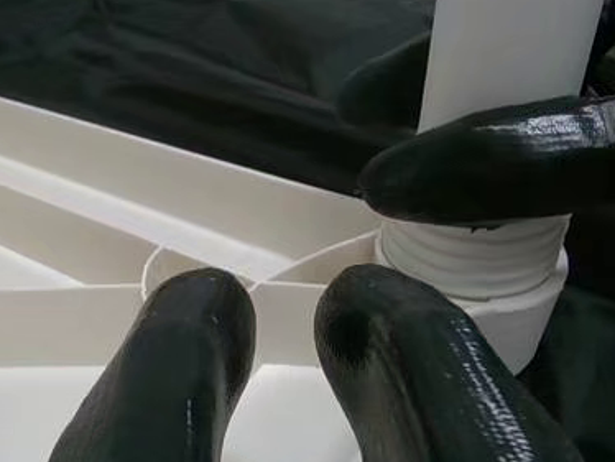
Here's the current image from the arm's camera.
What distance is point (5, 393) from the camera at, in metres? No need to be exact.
0.20m
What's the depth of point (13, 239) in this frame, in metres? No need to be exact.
0.25m
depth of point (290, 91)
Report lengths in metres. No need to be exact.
0.37m
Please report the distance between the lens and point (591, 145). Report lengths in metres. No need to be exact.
0.16m
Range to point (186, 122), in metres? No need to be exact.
0.35m
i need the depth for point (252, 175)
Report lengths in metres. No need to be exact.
0.25m
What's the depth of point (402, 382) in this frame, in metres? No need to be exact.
0.07m
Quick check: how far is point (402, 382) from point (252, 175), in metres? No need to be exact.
0.19m
